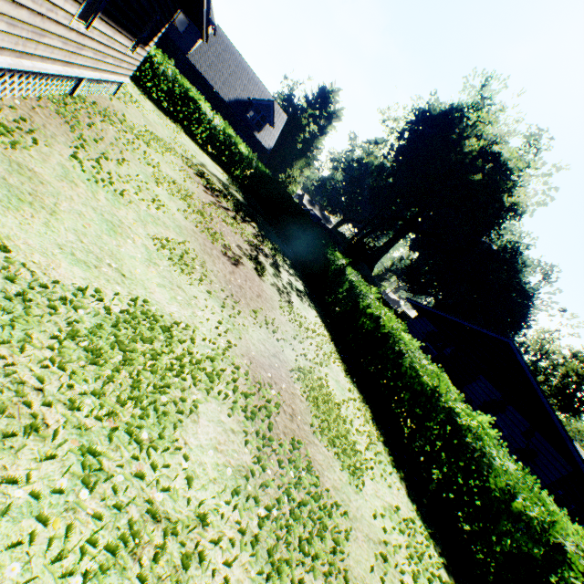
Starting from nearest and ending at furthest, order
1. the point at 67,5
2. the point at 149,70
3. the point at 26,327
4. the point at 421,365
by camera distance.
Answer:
the point at 26,327
the point at 67,5
the point at 421,365
the point at 149,70

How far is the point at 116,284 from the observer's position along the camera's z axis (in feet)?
14.5

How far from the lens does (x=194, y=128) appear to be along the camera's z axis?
20312 mm

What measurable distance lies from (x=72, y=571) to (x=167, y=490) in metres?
0.88

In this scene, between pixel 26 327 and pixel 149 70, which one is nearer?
pixel 26 327

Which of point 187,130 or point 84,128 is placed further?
point 187,130

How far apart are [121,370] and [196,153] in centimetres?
1707

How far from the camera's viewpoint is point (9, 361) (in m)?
2.64

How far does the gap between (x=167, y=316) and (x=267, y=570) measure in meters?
3.55

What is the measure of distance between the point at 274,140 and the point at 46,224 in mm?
32072

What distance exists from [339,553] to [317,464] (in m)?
1.22

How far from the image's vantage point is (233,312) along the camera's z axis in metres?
6.83

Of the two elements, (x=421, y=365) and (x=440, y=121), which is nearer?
(x=421, y=365)

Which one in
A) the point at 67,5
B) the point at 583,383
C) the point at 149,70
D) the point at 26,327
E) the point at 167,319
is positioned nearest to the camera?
the point at 26,327

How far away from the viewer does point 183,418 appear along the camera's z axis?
353 cm

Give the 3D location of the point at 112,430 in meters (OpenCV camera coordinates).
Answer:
(-1.75, 1.35, 2.84)

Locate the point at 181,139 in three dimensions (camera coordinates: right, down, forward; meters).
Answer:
(-6.38, -8.80, 16.81)

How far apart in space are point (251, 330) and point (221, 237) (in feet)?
13.9

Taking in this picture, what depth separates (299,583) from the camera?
3.11 m

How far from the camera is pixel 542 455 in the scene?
12.2m

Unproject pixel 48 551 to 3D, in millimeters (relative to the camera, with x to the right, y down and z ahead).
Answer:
(-1644, 1755, 1974)

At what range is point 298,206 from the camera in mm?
23141

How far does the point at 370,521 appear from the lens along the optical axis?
4988 millimetres
